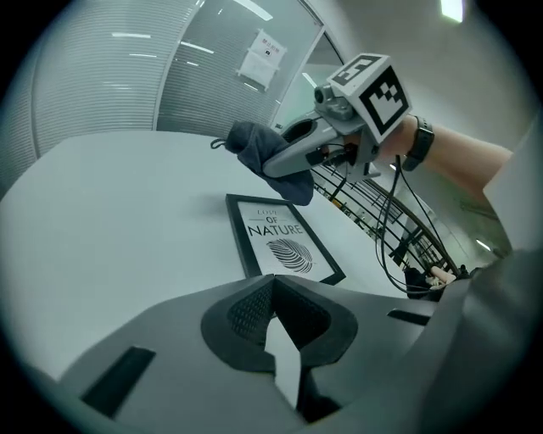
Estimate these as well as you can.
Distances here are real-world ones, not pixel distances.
What's the distance between the spot at (247, 199) and the spot at (283, 142)? Answer in a sentence. -> Measured point to point, the spot at (247, 199) and the spot at (283, 142) are 12.4 centimetres apart.
Which has the larger distance to the camera, the spot at (307, 144) or the spot at (247, 199)? Answer in a sentence. -> Of the spot at (307, 144) and the spot at (247, 199), the one sitting further away is the spot at (247, 199).
Determine whether the spot at (283, 142) is positioned at a distance of less than 6 centimetres from the camera. -> No
Estimate the real-world distance between the spot at (307, 144) and the spot at (175, 250). Answer in a sentence. -> Taking depth into account, the spot at (307, 144) and the spot at (175, 250) are 18.2 centimetres apart.
